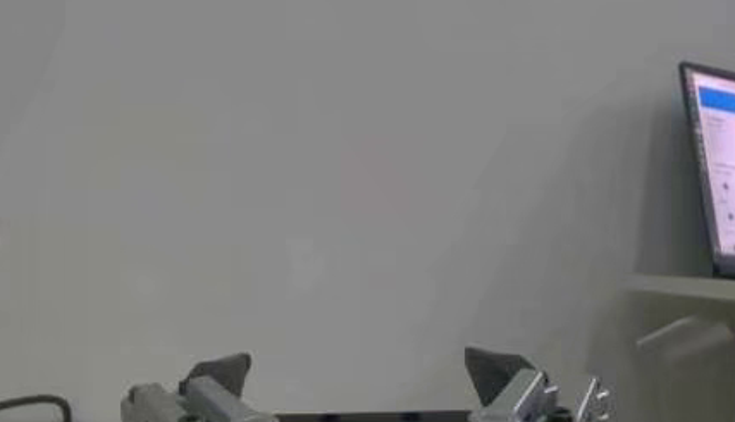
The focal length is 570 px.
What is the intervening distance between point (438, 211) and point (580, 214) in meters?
0.18

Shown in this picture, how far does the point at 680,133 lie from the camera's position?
2.352 ft

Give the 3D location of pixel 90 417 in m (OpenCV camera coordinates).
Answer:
(-0.280, 0.208, 0.548)

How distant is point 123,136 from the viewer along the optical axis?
22.46 inches

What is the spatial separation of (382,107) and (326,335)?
0.26 metres

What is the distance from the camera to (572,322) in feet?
2.17

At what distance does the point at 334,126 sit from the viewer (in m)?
0.62

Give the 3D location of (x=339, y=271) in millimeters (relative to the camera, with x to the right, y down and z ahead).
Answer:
(-31, 66, 611)

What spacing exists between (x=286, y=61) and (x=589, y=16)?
0.37m

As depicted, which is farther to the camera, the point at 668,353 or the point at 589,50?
the point at 589,50

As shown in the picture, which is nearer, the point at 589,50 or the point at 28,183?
the point at 28,183

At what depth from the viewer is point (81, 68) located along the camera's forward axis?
565 millimetres

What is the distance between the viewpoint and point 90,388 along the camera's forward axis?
55.1 centimetres

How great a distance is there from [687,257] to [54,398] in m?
0.73

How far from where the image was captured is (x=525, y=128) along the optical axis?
26.38 inches

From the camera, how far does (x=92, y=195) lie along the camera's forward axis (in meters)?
0.56

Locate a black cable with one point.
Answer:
[12, 402]
